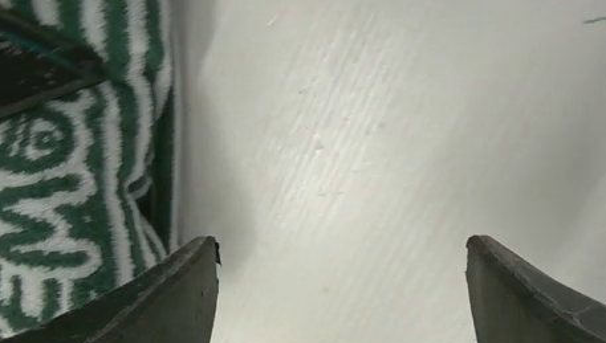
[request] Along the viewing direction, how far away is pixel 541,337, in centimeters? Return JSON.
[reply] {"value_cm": 8.9}
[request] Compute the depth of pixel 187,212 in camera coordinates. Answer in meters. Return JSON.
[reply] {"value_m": 0.287}
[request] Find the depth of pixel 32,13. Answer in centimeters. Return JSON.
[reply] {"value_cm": 22.6}
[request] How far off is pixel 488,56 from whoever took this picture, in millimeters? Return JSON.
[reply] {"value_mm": 217}
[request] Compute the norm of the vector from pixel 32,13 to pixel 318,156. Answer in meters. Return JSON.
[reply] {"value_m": 0.125}
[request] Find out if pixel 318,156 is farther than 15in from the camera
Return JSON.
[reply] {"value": false}
